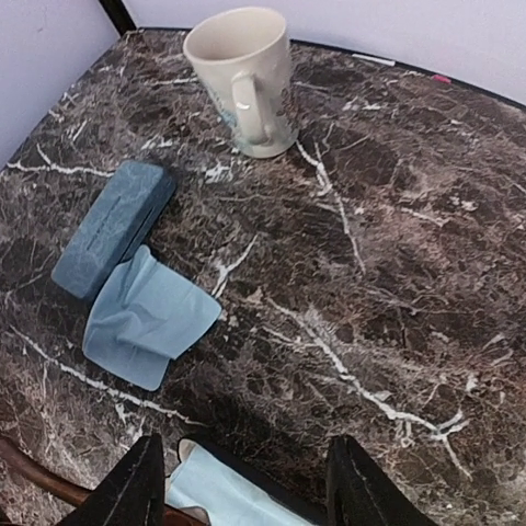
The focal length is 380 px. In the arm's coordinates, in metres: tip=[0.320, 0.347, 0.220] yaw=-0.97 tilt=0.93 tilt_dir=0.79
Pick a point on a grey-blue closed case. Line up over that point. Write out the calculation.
Grey-blue closed case: at (111, 225)
Going straight down, the gripper lands at: (309, 441)
Gap right in the image ≈ -0.181 m
Gap up in the image ≈ 0.201 m
Image right, in the arm's axes = (cos(yaw), sin(yaw)) = (cos(-0.97), sin(-0.97)) = (0.565, -0.825)
Image up, in the arm's axes = (-sin(yaw), cos(yaw)) = (0.825, 0.565)
Move = gap right × image right + gap up × image up = -0.181 × (0.565, -0.825) + 0.201 × (0.825, 0.565) = (0.064, 0.263) m
Target = tip + move = (0.320, 0.347) + (0.064, 0.263) = (0.384, 0.610) m
Distance to move = √(0.064² + 0.263²) = 0.271 m
Lined up already (within 0.02 m)? 0.271 ≥ 0.02, so no
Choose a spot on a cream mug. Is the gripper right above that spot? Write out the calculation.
Cream mug: at (243, 77)
Going straight down, the gripper lands at: (309, 441)
Gap right in the image ≈ -0.018 m
Gap up in the image ≈ 0.258 m
Image right, in the arm's axes = (cos(yaw), sin(yaw)) = (cos(-0.97), sin(-0.97)) = (0.565, -0.825)
Image up, in the arm's axes = (-sin(yaw), cos(yaw)) = (0.825, 0.565)
Move = gap right × image right + gap up × image up = -0.018 × (0.565, -0.825) + 0.258 × (0.825, 0.565) = (0.203, 0.161) m
Target = tip + move = (0.320, 0.347) + (0.203, 0.161) = (0.523, 0.508) m
Distance to move = √(0.203² + 0.161²) = 0.259 m
Lined up (within 0.02 m)? 0.259 ≥ 0.02, so no
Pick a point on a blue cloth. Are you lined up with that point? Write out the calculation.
Blue cloth: at (150, 312)
Going straight down, the gripper lands at: (309, 441)
Gap right in the image ≈ -0.143 m
Gap up in the image ≈ 0.119 m
Image right, in the arm's axes = (cos(yaw), sin(yaw)) = (cos(-0.97), sin(-0.97)) = (0.565, -0.825)
Image up, in the arm's axes = (-sin(yaw), cos(yaw)) = (0.825, 0.565)
Move = gap right × image right + gap up × image up = -0.143 × (0.565, -0.825) + 0.119 × (0.825, 0.565) = (0.017, 0.185) m
Target = tip + move = (0.320, 0.347) + (0.017, 0.185) = (0.337, 0.532) m
Distance to move = √(0.017² + 0.185²) = 0.186 m
Lined up (within 0.02 m)? 0.186 ≥ 0.02, so no
